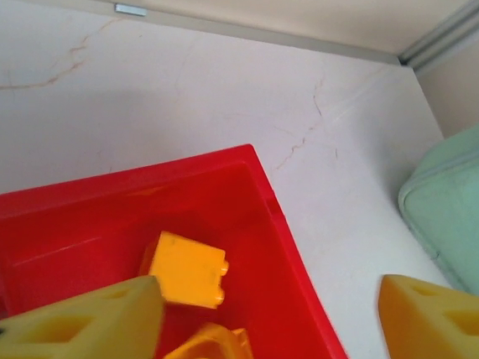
Tell me the distance from the viewpoint to the yellow lego at x=188, y=267. Use mm. Digits only. 173
Left/right offset of the yellow lego at x=188, y=267 with respect to the end effector? Use mm. Digits only. Positive means left. +42
